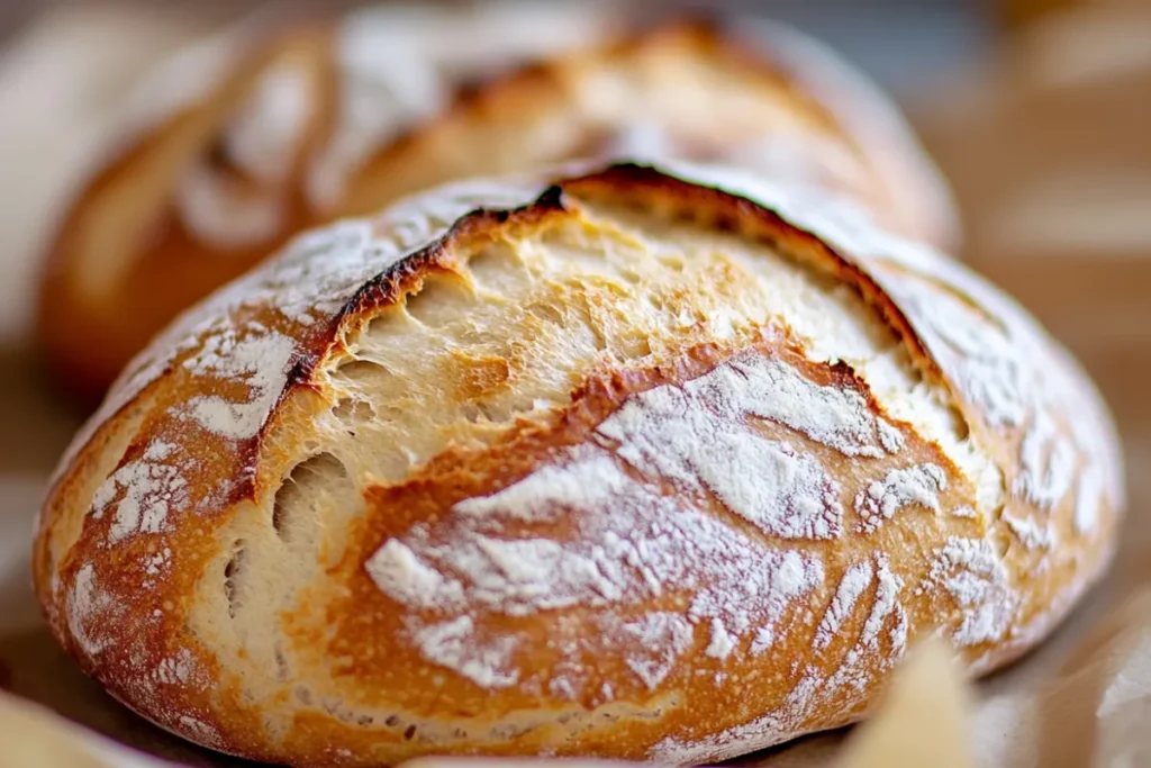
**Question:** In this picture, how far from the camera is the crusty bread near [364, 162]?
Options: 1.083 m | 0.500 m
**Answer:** 0.500 m

